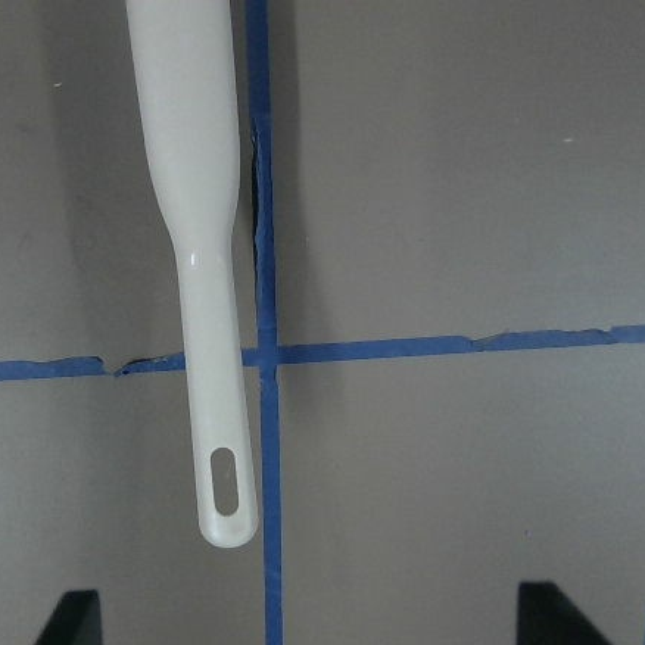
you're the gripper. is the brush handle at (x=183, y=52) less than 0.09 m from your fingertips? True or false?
False.

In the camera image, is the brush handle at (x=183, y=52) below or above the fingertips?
Above.

